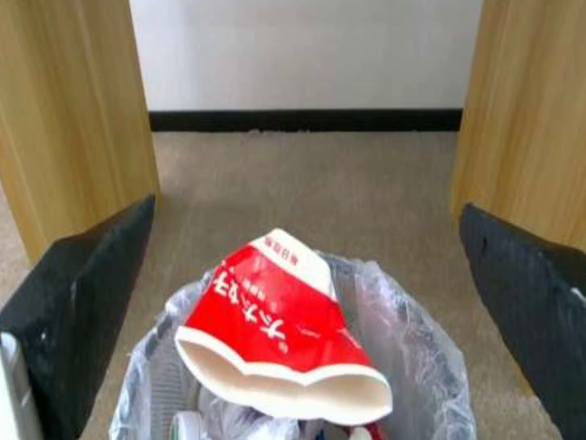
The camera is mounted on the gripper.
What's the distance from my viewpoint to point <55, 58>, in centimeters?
58 centimeters.
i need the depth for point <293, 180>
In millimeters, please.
1041 millimeters.
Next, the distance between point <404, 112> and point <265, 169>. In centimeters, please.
40 centimeters.
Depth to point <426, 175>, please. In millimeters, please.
1039 millimeters.
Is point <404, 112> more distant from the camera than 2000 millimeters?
No.
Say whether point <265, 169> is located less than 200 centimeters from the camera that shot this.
Yes.
